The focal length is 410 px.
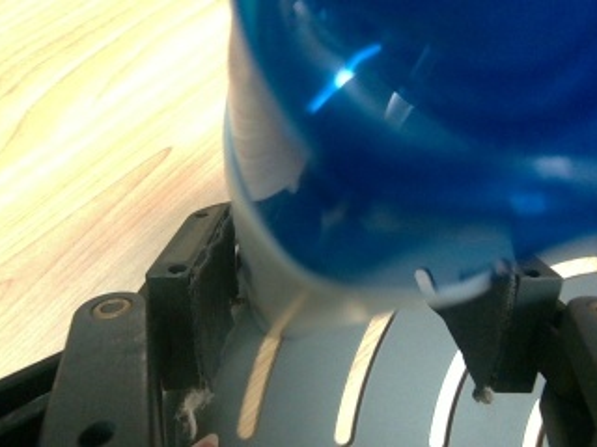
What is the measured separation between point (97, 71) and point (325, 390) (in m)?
0.194

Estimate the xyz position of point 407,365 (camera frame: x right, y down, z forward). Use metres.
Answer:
(0.048, 0.063, 0.179)

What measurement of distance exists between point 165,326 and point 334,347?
0.116 meters

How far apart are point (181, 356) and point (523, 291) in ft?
0.215

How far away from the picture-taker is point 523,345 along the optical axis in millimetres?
79

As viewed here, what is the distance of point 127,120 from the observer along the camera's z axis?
0.203 m

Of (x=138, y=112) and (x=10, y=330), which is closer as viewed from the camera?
(x=10, y=330)

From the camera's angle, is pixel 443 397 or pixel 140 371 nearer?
pixel 140 371

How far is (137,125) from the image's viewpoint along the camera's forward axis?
20.2 centimetres

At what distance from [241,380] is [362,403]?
53 millimetres

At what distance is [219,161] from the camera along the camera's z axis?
0.200 m

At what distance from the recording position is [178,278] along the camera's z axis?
73 mm

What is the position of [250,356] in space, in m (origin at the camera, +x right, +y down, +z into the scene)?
(-0.021, 0.058, 0.174)

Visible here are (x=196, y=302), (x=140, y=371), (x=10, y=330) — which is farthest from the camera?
(x=10, y=330)

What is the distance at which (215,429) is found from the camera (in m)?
0.165

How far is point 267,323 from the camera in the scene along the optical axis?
0.563 feet

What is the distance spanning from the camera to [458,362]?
18.1 centimetres
